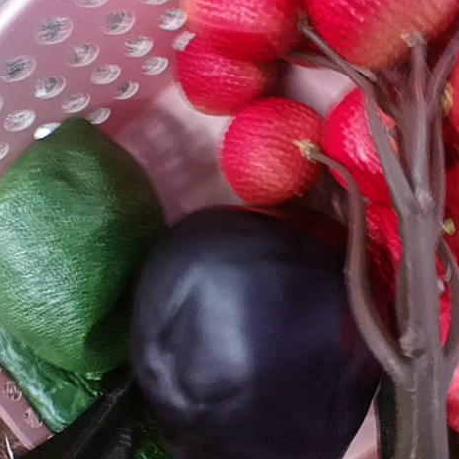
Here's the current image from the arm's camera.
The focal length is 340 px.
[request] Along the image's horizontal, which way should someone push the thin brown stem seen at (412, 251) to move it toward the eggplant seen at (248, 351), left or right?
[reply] left
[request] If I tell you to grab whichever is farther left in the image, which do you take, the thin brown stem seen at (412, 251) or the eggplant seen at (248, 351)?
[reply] the eggplant
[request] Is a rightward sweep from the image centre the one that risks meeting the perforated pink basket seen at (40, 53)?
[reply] no
